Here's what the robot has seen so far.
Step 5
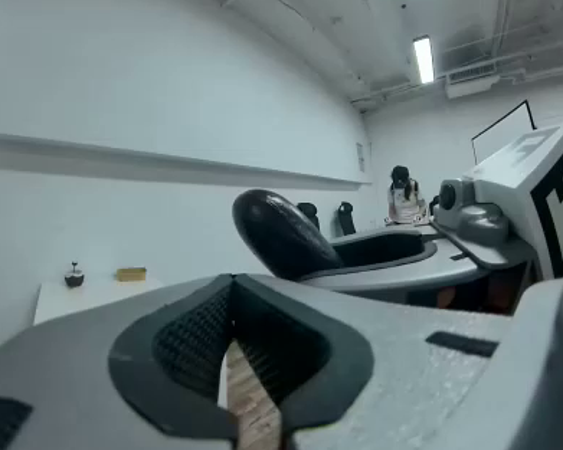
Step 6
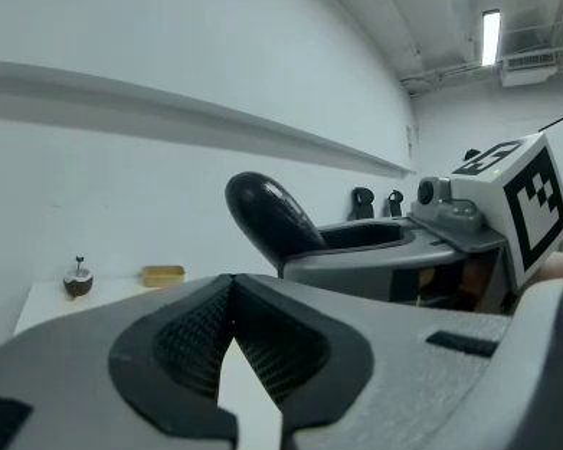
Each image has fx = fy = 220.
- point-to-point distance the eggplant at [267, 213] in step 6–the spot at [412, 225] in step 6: 0.12 m
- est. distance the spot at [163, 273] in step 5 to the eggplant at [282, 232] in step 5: 1.52 m
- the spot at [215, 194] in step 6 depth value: 1.05 m
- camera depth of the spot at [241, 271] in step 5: 1.96 m
